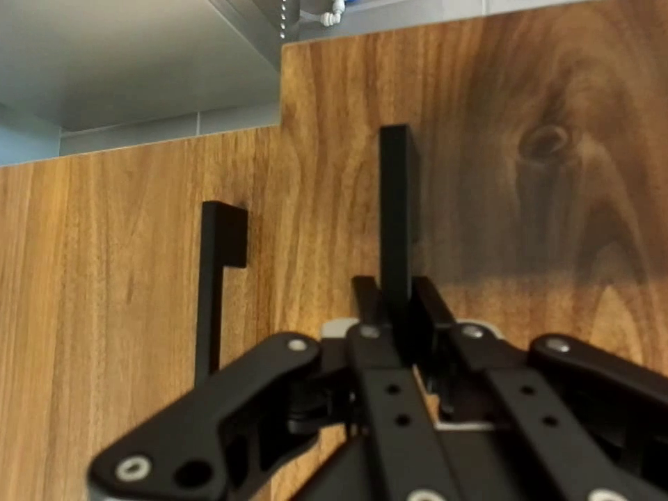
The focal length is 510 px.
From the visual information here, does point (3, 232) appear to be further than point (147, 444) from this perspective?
Yes

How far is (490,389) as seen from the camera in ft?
0.329

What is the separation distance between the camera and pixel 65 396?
328mm

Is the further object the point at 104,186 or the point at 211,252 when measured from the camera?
the point at 104,186

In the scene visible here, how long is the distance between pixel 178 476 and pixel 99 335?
276 millimetres

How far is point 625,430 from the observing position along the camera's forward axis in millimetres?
110

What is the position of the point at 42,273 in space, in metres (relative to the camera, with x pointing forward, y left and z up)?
(0.348, 0.207, -0.017)

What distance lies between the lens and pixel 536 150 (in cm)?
25.5

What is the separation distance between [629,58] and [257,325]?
0.747ft

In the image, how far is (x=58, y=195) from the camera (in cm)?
35.4

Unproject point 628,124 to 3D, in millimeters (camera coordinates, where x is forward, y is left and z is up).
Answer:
(245, -134, 58)

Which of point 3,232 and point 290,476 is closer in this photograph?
point 290,476

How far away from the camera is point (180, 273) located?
1.028ft

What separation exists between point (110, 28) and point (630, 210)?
485 mm

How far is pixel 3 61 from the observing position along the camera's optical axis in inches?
22.22

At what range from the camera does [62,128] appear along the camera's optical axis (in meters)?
0.776

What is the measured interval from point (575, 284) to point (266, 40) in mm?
446

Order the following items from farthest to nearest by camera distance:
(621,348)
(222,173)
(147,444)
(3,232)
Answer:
(3,232), (222,173), (621,348), (147,444)

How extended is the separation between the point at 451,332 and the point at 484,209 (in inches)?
5.63

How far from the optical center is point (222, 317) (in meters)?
0.300

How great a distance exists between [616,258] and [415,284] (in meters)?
0.127

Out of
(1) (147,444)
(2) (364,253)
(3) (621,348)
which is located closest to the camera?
(1) (147,444)

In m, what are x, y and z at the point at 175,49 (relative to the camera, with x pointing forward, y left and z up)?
(0.537, 0.171, 0.216)
